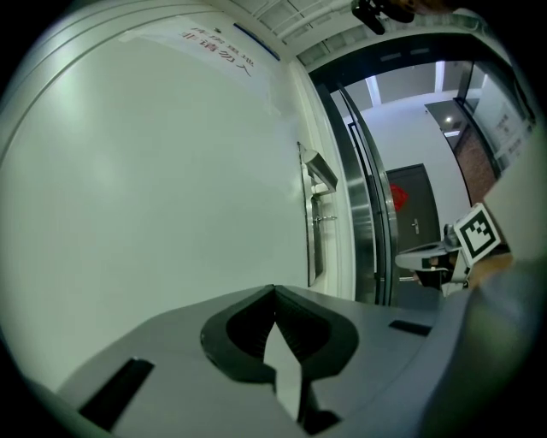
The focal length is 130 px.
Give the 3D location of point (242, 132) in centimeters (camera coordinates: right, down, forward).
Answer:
(-4.5, -12.8, 16.5)

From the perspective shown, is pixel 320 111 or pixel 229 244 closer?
pixel 229 244

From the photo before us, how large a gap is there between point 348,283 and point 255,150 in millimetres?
385

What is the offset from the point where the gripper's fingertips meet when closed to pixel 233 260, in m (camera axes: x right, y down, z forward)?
(-0.050, -0.010, 0.021)

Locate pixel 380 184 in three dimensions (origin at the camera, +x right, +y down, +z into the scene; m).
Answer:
(0.508, -0.167, 0.494)

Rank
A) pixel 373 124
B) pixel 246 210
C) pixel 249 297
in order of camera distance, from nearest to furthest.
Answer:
1. pixel 249 297
2. pixel 246 210
3. pixel 373 124

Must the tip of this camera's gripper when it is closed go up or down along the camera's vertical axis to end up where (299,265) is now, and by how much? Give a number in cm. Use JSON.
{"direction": "down", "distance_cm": 2.9}

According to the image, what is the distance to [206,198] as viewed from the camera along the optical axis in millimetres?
118

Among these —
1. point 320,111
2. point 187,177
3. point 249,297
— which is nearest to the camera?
point 249,297

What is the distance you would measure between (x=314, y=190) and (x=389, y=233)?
1.525 ft

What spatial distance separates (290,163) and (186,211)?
0.695 ft

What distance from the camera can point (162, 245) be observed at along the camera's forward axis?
84 millimetres

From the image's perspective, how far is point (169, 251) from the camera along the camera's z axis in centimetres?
8.7

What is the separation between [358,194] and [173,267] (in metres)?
0.670

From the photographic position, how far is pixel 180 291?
0.282ft

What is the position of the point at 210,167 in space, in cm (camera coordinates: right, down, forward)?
(-6.7, -5.6, 12.5)

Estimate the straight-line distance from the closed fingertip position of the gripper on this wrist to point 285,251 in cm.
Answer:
8.8

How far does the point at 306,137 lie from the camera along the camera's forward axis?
348mm

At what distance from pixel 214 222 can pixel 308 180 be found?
22.5cm

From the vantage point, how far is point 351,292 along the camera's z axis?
0.309 m

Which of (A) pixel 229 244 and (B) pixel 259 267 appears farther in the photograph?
(B) pixel 259 267

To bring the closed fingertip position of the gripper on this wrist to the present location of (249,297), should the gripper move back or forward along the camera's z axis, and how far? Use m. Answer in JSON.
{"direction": "back", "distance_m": 0.026}

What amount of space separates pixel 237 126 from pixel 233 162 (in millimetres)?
66

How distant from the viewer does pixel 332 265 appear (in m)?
0.287

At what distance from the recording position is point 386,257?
43.6 cm

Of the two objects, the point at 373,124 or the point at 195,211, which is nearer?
the point at 195,211

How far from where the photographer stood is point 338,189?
34.2 cm
